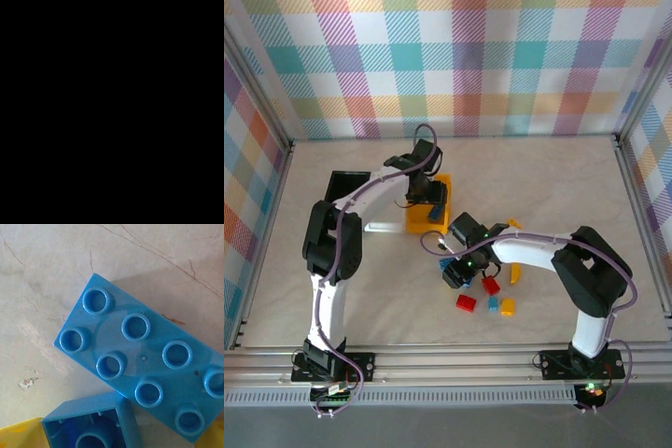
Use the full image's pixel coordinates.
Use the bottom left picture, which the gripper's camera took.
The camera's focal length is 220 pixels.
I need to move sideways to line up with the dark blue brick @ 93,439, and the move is 1.1 cm left.
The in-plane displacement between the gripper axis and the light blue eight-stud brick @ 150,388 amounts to 0.9 cm right and 2.9 cm up.
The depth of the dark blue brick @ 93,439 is 8.4 cm.
